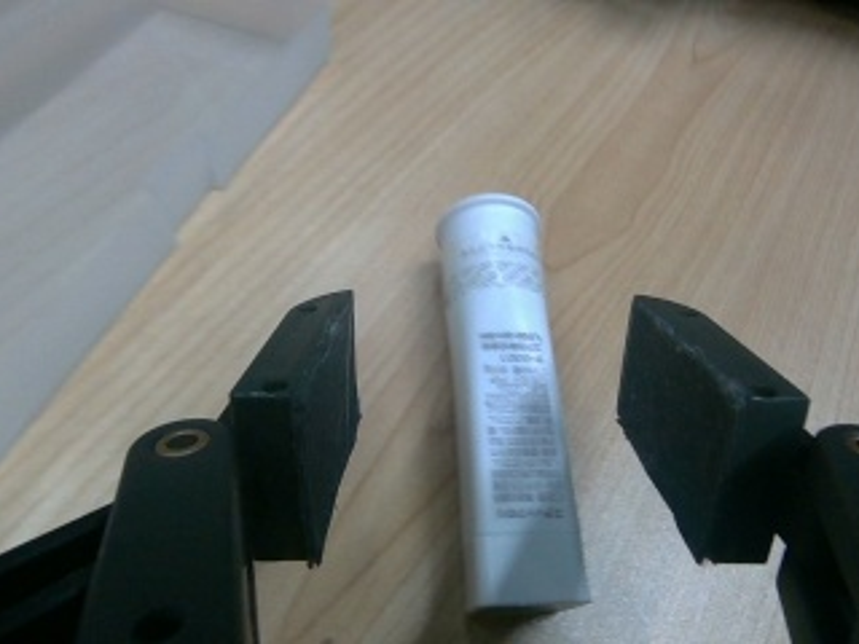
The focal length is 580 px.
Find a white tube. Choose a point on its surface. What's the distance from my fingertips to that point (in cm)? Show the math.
Where the fingertips would meet: at (487, 361), depth ≈ 11.4 cm
White tube: at (519, 500), depth ≈ 10.7 cm
Forward = object depth - fingertip depth = 10.7 - 11.4 = -0.7 cm
Right of the fingertips ≈ 0.5 cm
Down from the fingertips ≈ 2.5 cm
Distance = sqrt(forward^2 + right^2 + down^2) = sqrt((-0.7)^2 + 0.5^2 + 2.5^2) = 2.6 cm
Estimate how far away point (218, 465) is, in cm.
6.5
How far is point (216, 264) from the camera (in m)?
0.15
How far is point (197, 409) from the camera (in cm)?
13.2
